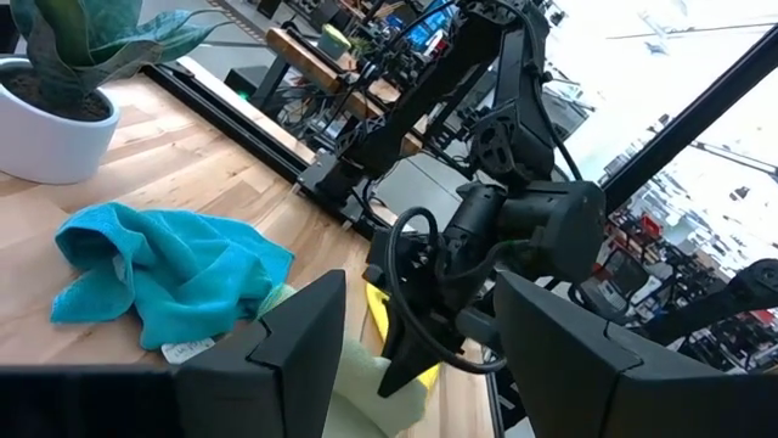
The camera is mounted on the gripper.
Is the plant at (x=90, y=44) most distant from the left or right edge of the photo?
right
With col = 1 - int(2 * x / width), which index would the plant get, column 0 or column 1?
column 1
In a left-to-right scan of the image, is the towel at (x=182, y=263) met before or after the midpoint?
before
